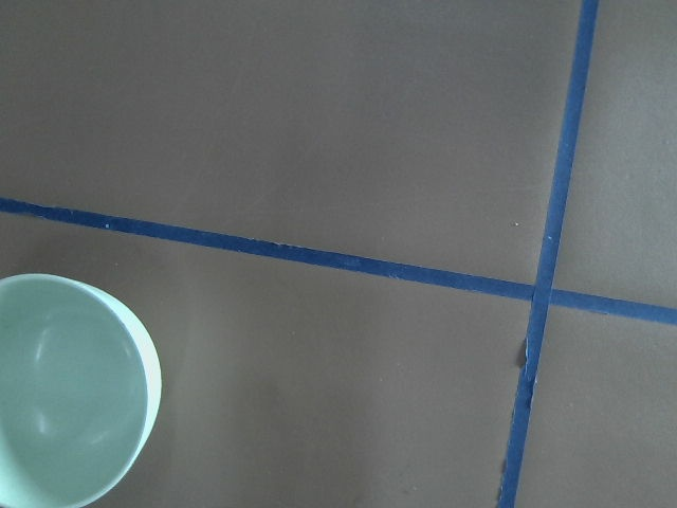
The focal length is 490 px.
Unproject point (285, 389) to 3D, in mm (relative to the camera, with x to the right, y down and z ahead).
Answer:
(-36, 89, 318)

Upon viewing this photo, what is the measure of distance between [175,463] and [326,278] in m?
0.159

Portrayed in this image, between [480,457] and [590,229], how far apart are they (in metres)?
0.158

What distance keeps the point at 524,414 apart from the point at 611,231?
12.6cm

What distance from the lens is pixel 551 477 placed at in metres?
0.303

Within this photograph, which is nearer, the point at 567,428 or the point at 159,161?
the point at 567,428

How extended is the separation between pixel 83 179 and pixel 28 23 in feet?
0.381

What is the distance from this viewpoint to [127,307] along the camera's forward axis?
0.329 meters

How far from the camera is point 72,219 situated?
332 millimetres

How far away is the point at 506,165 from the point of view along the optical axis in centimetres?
30.7

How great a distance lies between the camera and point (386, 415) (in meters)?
0.312

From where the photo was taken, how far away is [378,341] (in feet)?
1.026

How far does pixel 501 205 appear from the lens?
307mm

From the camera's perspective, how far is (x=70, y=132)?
33.2cm

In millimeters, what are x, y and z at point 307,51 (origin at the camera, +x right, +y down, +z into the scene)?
(-21, -131, 319)

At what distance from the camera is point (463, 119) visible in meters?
0.310

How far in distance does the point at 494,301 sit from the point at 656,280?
0.098 meters

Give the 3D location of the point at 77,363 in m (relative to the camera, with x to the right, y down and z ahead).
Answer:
(-0.171, 0.072, 0.318)

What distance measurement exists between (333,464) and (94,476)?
0.143 metres
